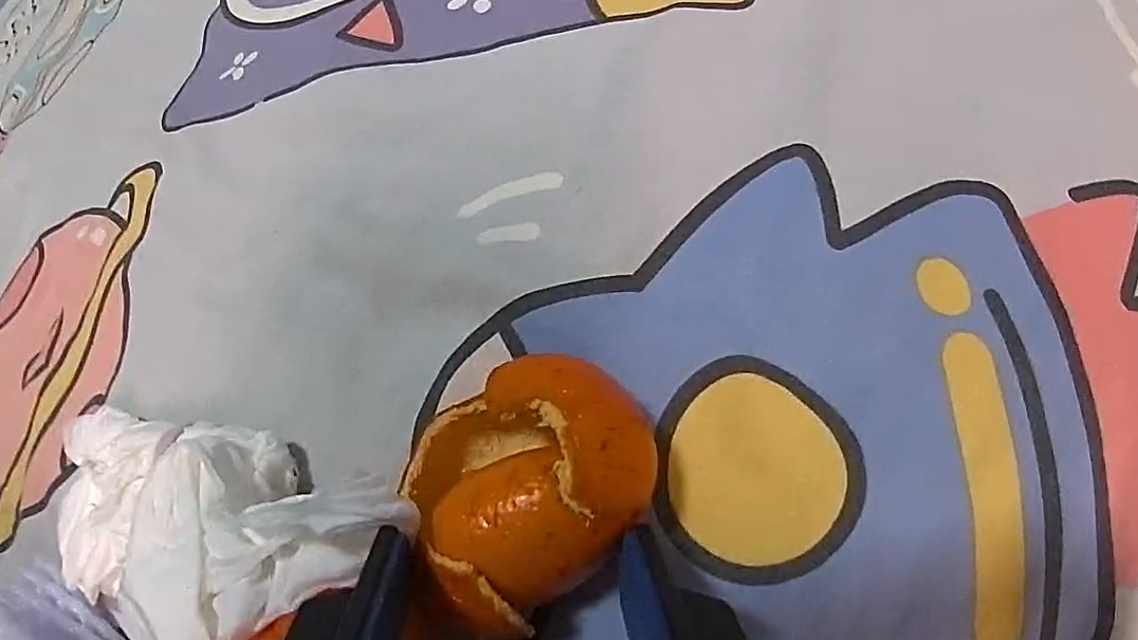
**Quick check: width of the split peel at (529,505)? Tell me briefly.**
Just about 0.053 m.

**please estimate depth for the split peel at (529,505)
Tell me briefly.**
It's about 0.112 m away.

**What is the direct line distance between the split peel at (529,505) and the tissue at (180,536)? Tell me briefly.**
It's about 0.085 m.

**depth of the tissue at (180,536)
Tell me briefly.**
Approximately 0.134 m.

